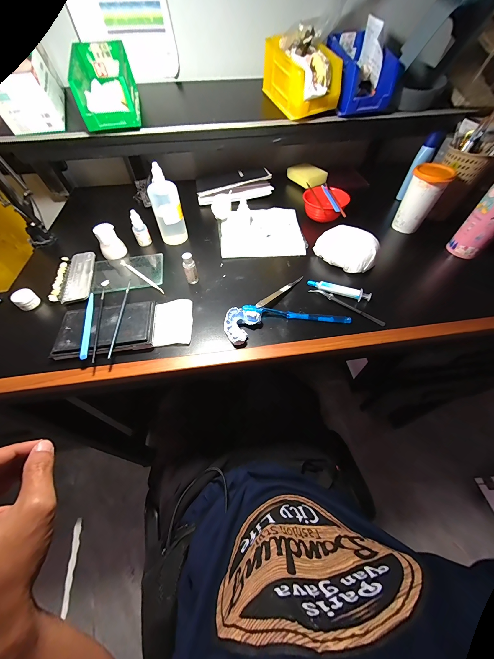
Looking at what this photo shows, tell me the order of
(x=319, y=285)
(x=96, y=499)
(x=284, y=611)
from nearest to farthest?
(x=284, y=611) < (x=319, y=285) < (x=96, y=499)

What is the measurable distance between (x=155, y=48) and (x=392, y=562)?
1003 mm

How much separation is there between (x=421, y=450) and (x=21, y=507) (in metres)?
1.28

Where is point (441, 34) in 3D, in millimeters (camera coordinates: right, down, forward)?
(399, -604, 477)

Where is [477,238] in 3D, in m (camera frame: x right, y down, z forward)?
(0.457, -0.181, 0.462)

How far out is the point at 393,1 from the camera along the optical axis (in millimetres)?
505

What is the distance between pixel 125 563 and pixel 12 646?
3.026ft

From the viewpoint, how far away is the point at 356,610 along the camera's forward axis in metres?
0.19

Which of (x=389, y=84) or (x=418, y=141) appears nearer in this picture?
(x=389, y=84)

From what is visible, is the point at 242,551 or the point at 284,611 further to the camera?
the point at 242,551

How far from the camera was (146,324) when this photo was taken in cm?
39.0

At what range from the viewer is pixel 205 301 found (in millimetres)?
446

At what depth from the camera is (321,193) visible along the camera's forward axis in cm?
59.6

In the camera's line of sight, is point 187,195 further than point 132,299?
Yes

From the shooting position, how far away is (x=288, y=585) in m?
0.21

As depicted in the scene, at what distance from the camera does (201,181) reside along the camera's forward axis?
0.70 metres

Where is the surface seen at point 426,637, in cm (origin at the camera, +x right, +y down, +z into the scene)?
(12.3, 21.2, 16.1)

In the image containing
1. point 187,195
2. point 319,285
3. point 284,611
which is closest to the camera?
point 284,611

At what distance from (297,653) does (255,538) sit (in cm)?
14.5

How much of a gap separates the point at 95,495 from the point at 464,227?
55.60 inches

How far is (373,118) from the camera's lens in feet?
1.75

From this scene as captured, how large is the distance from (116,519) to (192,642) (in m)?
0.89

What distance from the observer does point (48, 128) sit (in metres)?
0.48
